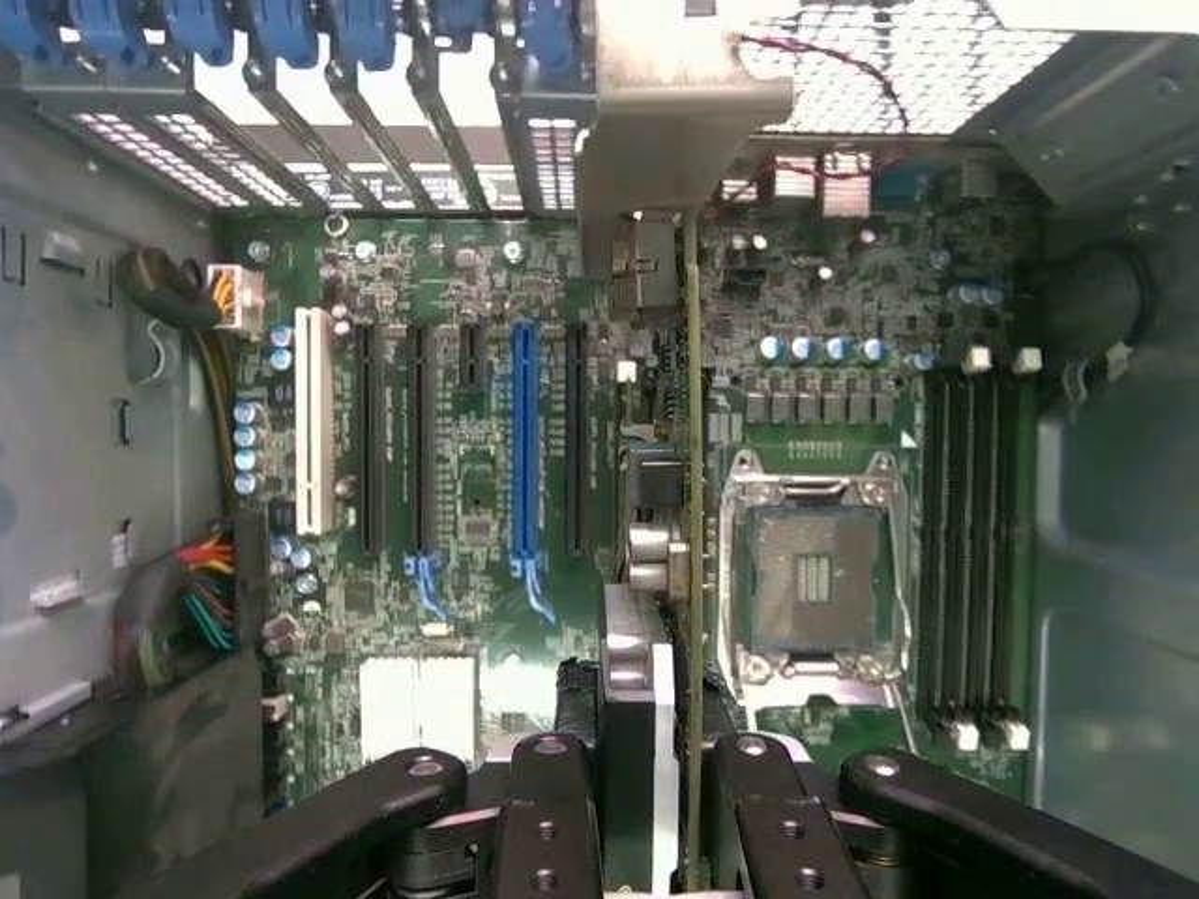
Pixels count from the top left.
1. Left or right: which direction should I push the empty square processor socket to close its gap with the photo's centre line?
left
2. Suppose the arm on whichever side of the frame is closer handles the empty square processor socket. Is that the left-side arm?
no
